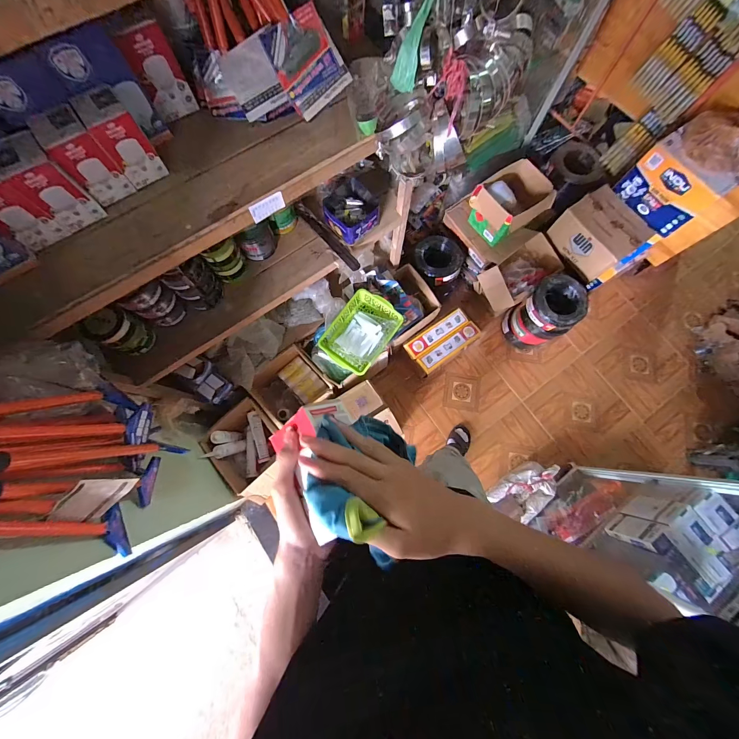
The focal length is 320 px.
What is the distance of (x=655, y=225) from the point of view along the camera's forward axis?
46.90 inches

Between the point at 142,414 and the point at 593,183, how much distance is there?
1.778 metres

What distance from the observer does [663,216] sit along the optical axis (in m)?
1.156

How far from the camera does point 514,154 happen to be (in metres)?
1.429

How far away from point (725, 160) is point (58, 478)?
1.888 meters

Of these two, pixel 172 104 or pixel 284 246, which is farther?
pixel 284 246

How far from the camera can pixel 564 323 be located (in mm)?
1238

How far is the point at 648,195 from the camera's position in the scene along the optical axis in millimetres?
1171

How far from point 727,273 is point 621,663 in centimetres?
207.2

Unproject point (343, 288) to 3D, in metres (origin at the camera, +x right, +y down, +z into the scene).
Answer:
(-0.102, -0.325, 1.268)

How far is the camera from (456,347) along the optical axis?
53.73 inches

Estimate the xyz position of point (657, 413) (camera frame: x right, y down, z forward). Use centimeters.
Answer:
(131.0, 19.8, 144.6)

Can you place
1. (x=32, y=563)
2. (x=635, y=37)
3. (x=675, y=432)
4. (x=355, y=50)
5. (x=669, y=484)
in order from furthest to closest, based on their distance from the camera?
(x=675, y=432), (x=635, y=37), (x=669, y=484), (x=355, y=50), (x=32, y=563)

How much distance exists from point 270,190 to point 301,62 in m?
0.238

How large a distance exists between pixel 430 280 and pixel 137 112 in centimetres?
103.6

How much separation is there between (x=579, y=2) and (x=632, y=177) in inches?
22.90

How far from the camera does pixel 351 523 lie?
0.805 feet

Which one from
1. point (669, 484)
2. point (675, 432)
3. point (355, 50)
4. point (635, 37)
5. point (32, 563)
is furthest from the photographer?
point (675, 432)

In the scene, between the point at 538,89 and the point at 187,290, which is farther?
the point at 538,89

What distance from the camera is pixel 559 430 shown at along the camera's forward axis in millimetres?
1447

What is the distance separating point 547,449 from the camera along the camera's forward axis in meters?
1.443

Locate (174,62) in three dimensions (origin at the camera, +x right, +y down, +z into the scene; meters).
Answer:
(-0.370, -0.583, 0.598)

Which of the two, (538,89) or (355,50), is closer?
(355,50)
